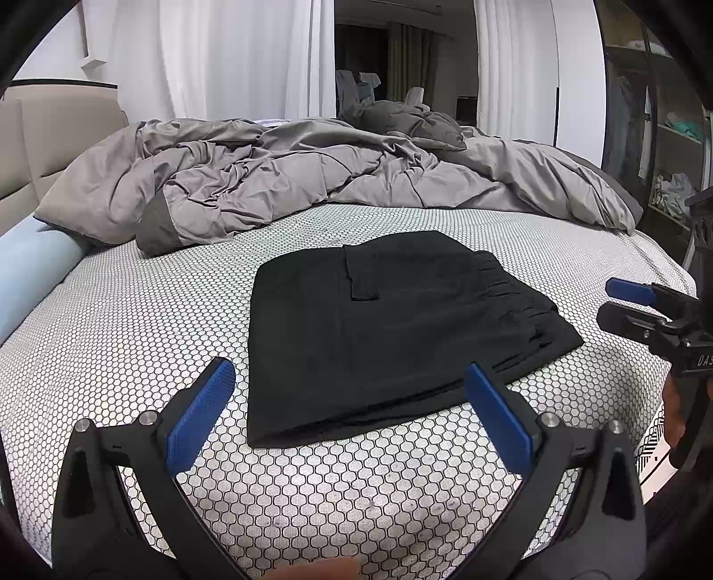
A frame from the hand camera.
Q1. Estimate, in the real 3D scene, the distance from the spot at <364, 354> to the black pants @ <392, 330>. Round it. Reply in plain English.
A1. approx 4 centimeters

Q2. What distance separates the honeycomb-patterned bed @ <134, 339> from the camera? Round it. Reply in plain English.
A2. Somewhere near 25 centimeters.

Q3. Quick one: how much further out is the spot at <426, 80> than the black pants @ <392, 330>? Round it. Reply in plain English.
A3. Around 282 centimeters, I think.

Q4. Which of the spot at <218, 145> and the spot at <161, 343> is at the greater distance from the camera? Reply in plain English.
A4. The farther one is the spot at <218, 145>.

